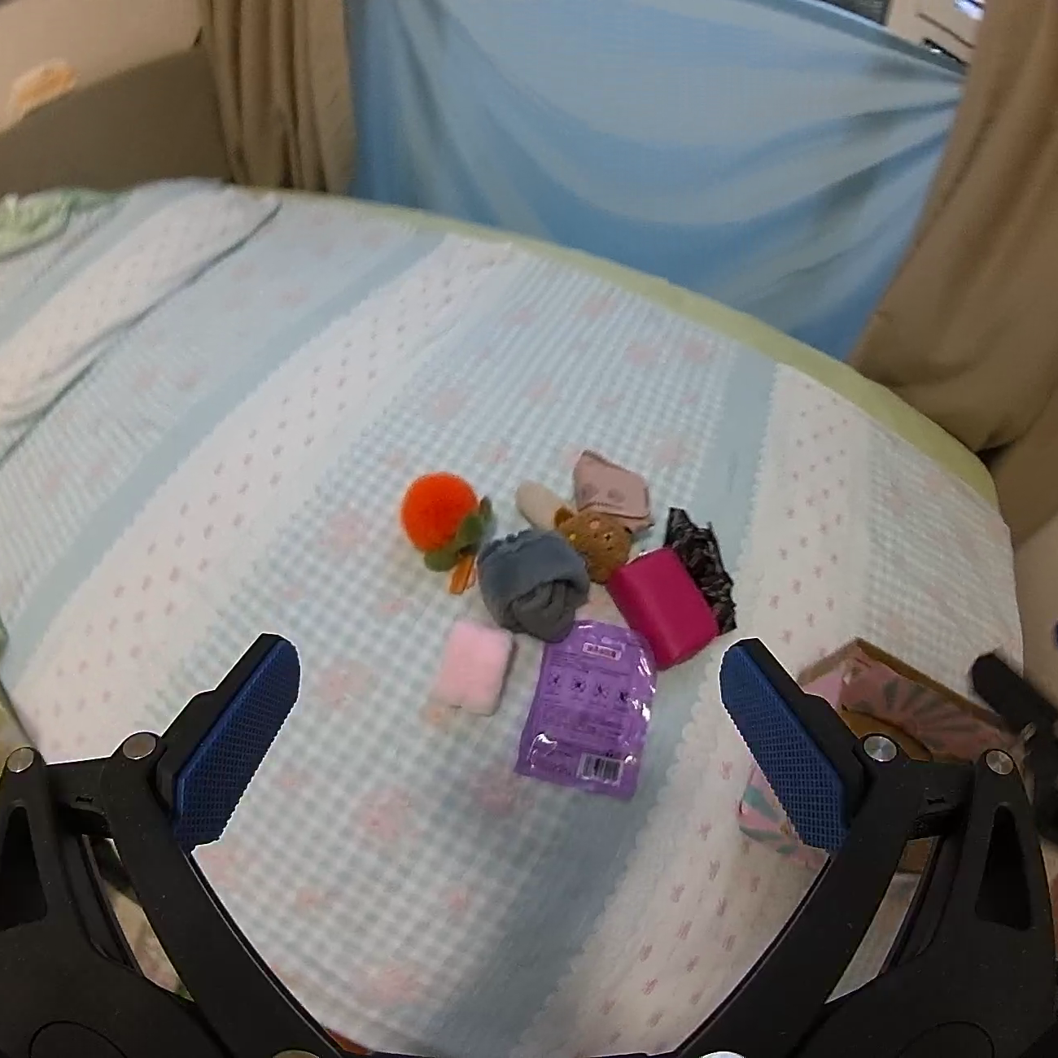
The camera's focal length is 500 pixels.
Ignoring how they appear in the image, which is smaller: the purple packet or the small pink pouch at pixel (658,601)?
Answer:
the small pink pouch
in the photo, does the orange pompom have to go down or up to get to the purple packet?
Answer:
down
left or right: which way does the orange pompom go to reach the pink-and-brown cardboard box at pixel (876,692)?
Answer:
right
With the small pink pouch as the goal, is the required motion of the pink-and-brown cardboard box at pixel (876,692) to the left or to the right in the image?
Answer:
left
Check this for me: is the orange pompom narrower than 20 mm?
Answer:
no
